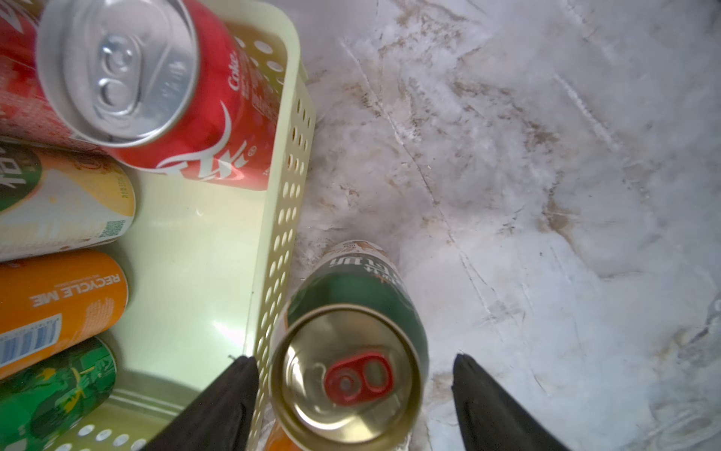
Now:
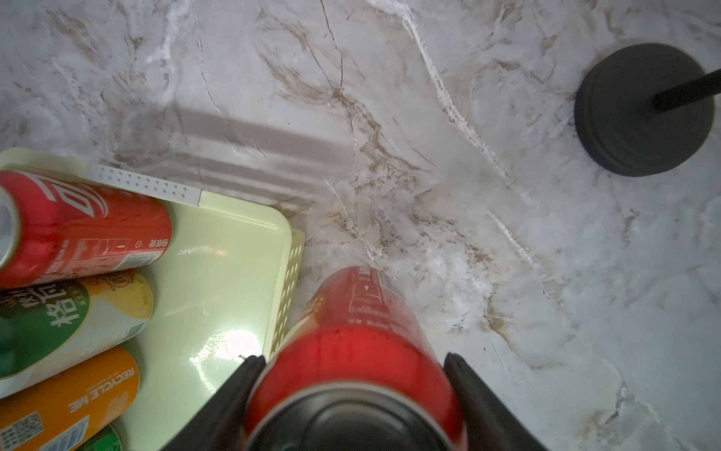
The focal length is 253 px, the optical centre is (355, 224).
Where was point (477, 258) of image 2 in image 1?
[537, 139]
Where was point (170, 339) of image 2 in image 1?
[160, 246]
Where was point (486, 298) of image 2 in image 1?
[546, 190]
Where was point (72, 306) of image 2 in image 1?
[15, 167]
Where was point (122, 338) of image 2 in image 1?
[97, 233]
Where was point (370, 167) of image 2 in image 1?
[398, 20]
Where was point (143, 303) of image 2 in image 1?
[121, 195]
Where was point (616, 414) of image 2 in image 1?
[705, 331]
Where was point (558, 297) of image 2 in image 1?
[643, 186]
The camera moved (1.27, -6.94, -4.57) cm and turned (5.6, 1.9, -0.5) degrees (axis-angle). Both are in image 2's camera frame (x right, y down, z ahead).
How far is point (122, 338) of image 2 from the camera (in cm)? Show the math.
Match in image 1: (97, 233)
Lens distortion: small, but non-square pixels can throw off triangulation
Depth ≈ 21.5 cm
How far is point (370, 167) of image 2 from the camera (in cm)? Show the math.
Match in image 1: (398, 20)
Lens distortion: small, but non-square pixels can throw off triangulation
Depth ≈ 24.6 cm
